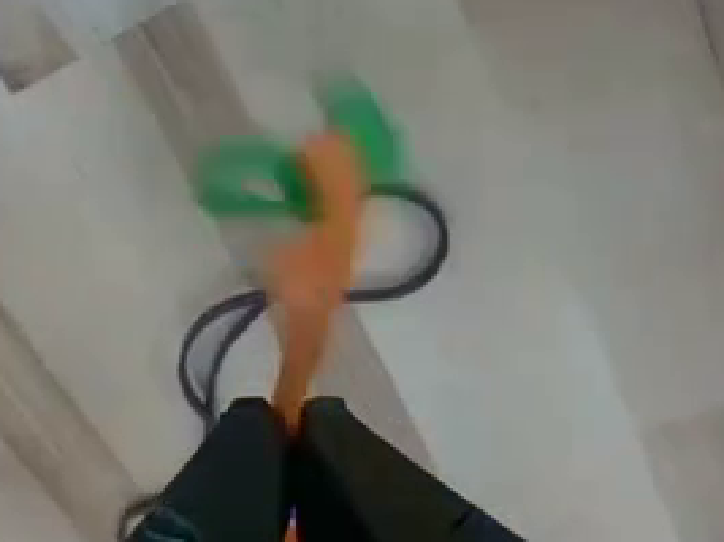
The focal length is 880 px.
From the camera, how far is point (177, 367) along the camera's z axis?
0.205m

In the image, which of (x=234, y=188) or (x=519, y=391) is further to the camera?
(x=519, y=391)

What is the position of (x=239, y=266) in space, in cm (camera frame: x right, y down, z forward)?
(-2.7, -0.1, 19.3)

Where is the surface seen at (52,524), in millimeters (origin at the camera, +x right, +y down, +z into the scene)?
(-84, 69, 228)

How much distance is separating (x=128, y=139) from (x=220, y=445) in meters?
0.109

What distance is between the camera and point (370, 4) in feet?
0.554

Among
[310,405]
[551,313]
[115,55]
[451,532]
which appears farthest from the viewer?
[551,313]

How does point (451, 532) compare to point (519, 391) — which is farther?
point (519, 391)

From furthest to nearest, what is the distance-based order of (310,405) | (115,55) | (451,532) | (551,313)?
(551,313)
(115,55)
(310,405)
(451,532)

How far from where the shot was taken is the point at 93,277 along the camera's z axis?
19.5cm

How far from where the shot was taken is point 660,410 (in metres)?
0.206

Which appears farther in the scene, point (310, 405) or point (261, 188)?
point (261, 188)

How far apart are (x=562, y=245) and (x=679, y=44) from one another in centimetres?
4.3

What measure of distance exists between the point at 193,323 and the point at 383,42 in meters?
0.075

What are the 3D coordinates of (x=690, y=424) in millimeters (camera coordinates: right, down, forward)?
(71, 34, 207)

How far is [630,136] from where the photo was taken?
0.179 m

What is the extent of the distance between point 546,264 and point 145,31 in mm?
94

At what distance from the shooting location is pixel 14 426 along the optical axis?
0.703 ft

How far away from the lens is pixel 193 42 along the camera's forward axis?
0.172m

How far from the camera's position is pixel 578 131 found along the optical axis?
17.9 cm

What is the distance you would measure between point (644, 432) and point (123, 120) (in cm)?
13.3

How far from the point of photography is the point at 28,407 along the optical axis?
0.694 ft

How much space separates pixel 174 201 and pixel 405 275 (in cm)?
5.2
